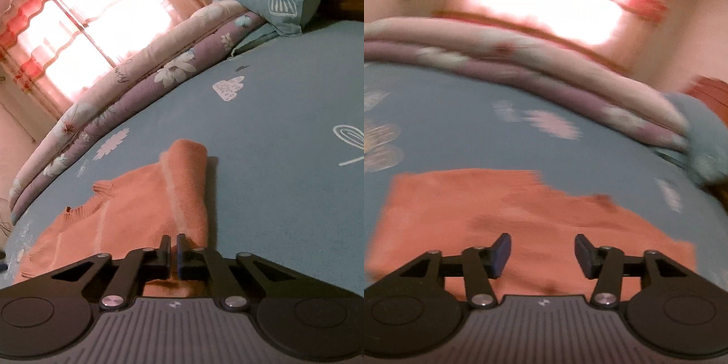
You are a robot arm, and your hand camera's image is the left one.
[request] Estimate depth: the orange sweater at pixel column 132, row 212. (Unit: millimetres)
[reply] Depth: 204 mm.
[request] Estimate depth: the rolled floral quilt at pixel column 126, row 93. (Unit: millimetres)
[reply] Depth: 709 mm.
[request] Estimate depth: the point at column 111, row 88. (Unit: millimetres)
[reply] Depth: 690 mm.
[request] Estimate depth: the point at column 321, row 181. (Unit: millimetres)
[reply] Depth: 140 mm.
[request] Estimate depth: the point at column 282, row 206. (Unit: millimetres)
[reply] Depth: 148 mm.
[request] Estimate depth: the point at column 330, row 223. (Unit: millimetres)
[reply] Depth: 114 mm.
